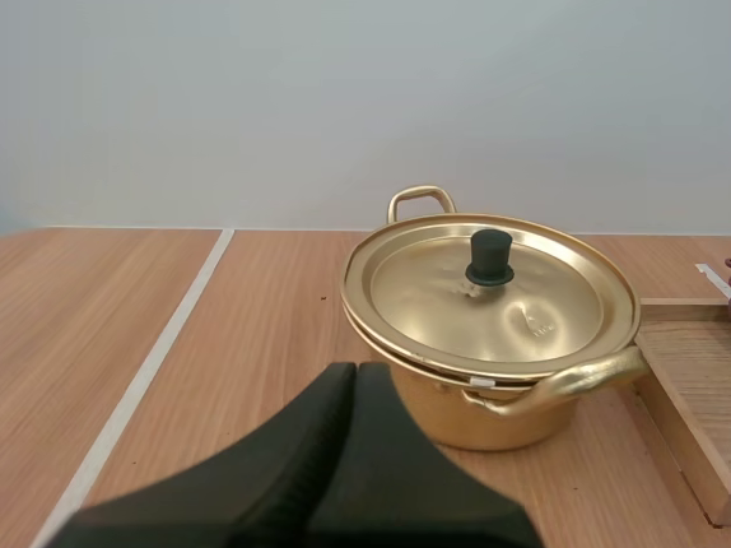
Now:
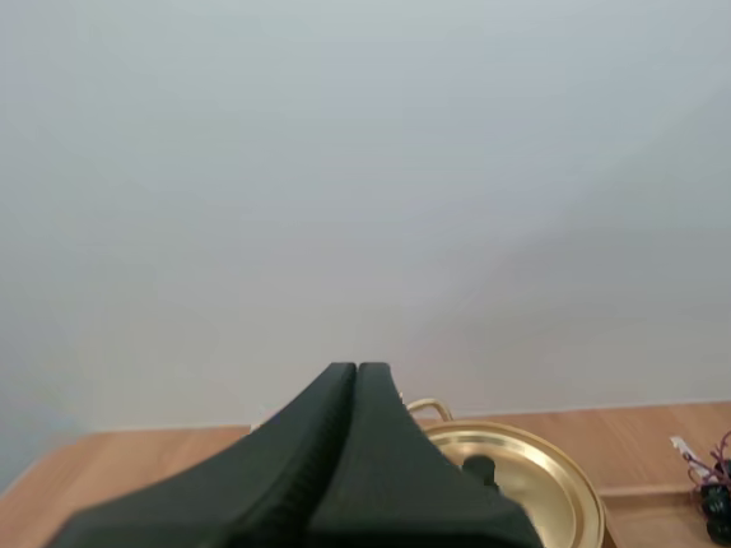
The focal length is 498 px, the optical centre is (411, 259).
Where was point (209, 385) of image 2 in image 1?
[169, 178]
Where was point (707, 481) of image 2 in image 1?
out of view
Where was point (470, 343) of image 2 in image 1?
[479, 144]
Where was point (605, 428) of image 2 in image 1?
[622, 252]
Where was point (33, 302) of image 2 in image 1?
out of view
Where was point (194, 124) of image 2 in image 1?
out of view
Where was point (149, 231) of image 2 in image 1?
out of view
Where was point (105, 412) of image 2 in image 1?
[48, 205]
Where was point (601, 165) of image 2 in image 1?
out of view
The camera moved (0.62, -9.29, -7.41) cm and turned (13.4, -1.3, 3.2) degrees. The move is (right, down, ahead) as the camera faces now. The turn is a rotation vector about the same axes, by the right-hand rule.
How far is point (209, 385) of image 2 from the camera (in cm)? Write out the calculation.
Same point in image 1: (169, 178)
Lens distortion: small
Corrected for the turn = (169, 178) rotated by (-13.4, 1.3, -3.2) degrees = (184, 308)
Disparity in y = 308 - 385 = -77 px
Pixels from centre = 308 - 259 = 49 px
Depth = (focal length * move down - pixels from centre * move ahead) / disparity = (498 * (-9.29) - 49 * (-7.41)) / (-77) = (-4626.42 - (-363.09)) / (-77) = -4263.33 / (-77) = 55.4 cm
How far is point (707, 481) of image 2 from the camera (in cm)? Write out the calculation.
Same point in image 1: out of view, so can't triangulate
Depth by eye ≈ 39.4 cm
